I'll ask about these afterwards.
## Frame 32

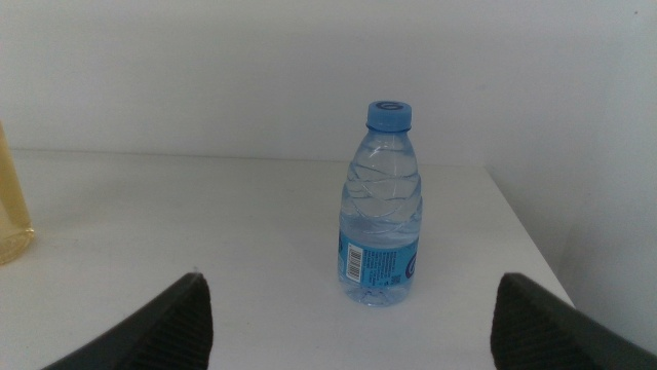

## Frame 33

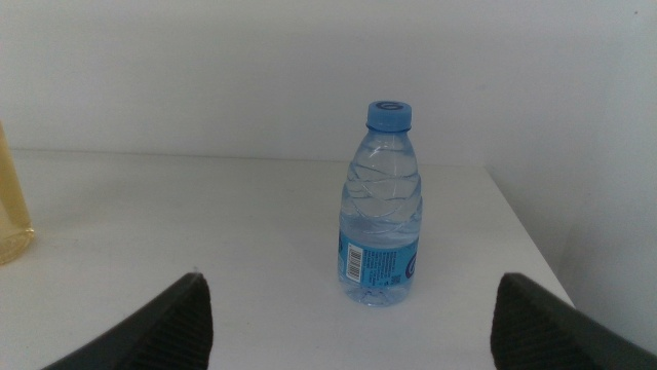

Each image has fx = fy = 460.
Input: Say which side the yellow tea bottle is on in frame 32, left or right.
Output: left
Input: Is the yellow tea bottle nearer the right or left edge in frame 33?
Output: left
